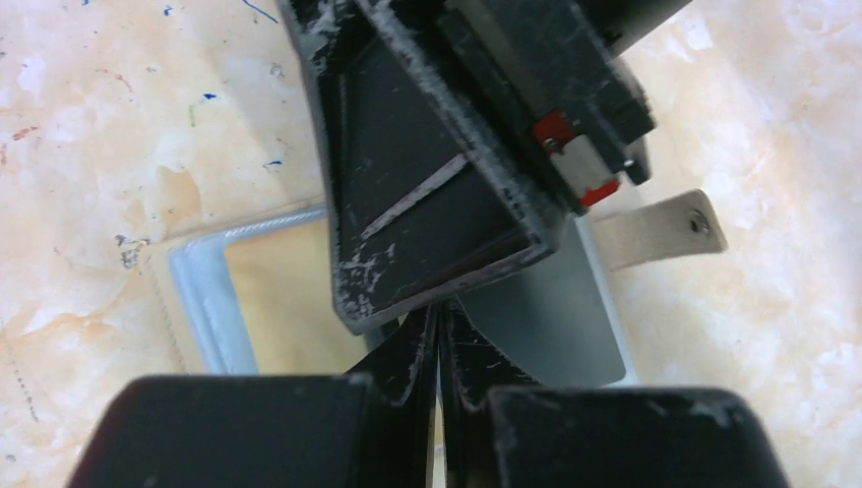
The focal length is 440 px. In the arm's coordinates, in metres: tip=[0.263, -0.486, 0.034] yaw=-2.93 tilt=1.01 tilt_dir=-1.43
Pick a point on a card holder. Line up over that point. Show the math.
Card holder: at (274, 296)
Going straight down, the gripper lands at: (438, 301)
Error right in the image ≈ -0.057 m
Error up in the image ≈ 0.001 m
Image right, in the arm's axes = (cos(yaw), sin(yaw)) = (cos(-2.93), sin(-2.93)) = (-0.978, -0.210)
Image up, in the arm's axes = (-sin(yaw), cos(yaw)) = (0.210, -0.978)
Move = error right * image right + error up * image up = -0.057 * (-0.978, -0.210) + 0.001 * (0.210, -0.978) = (0.056, 0.011) m
Target = tip + move = (0.263, -0.486) + (0.056, 0.011) = (0.319, -0.475) m
Distance to move = sqrt(0.056^2 + 0.011^2) = 0.057 m
Lined up before moving (within 0.02 m)? 0.057 >= 0.02, so no
